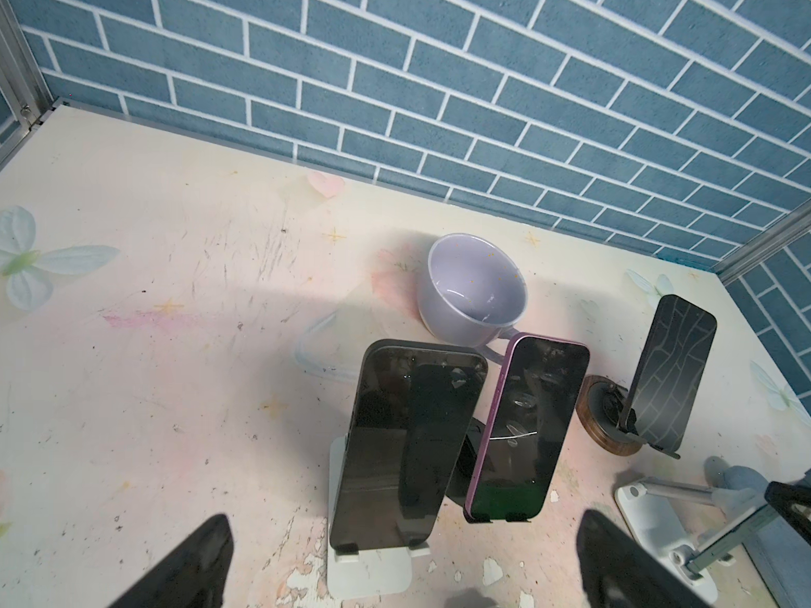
**Suppose someone stood far beyond both objects, looking straight back toward the camera. Which would be nearer to them, the black phone located at [414, 442] or the wooden disc located at [604, 416]?**
The wooden disc.

**Using a camera frame where z increases straight out from the lens, is the z value of the black phone located at [414, 442] larger than that of the wooden disc located at [604, 416]?**
No.

**Picture this frame reflected across its horizontal center line. On which side of the wooden disc located at [604, 416], right or left, does the black phone located at [414, 442] land?**
Left.

